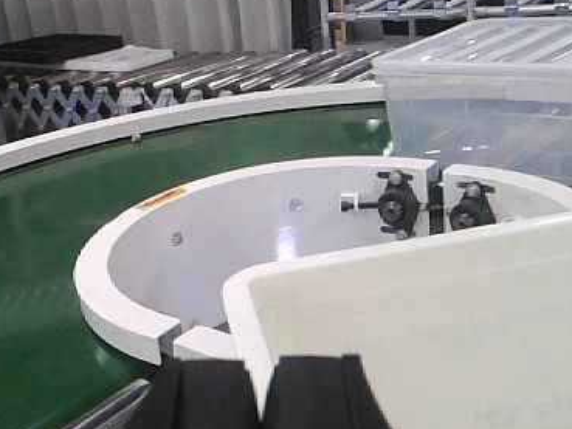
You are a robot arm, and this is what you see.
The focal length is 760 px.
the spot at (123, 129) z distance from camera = 65.1 inches
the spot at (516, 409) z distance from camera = 18.1 inches
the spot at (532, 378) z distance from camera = 17.9 inches
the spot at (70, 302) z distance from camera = 36.1 inches
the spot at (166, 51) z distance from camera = 114.4 inches
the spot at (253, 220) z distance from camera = 47.2 inches
